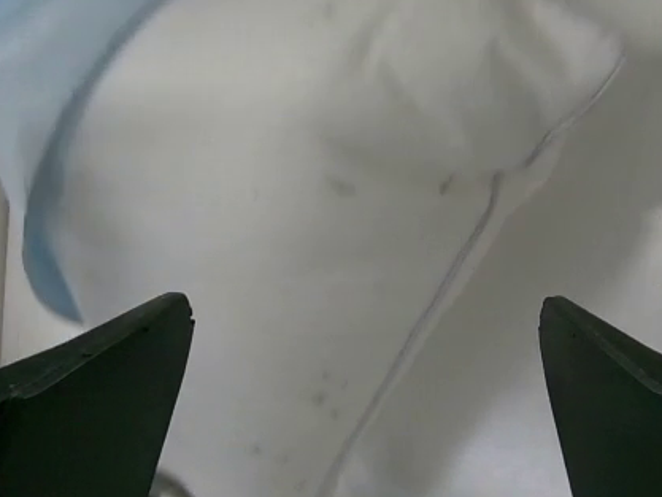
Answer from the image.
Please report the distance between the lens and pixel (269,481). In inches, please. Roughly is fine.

Pixel (269,481) sits about 12 in away.

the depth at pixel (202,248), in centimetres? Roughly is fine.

Maybe 26 cm.

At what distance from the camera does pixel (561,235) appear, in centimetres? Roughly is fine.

Looks like 34 cm.

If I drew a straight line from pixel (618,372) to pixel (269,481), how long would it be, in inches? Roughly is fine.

Approximately 10 in.

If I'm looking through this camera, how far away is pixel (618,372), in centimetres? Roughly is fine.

Its depth is about 9 cm.

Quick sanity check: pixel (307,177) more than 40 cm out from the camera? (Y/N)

N.

